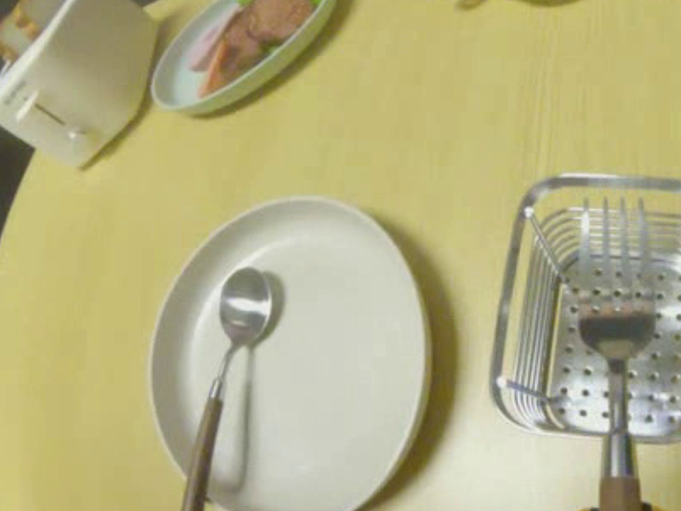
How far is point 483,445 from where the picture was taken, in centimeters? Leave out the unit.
26.7
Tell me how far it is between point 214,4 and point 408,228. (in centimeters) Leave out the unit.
44.6
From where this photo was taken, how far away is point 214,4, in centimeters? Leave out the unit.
57.9
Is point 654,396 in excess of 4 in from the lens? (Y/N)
Y
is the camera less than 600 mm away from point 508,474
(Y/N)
Y
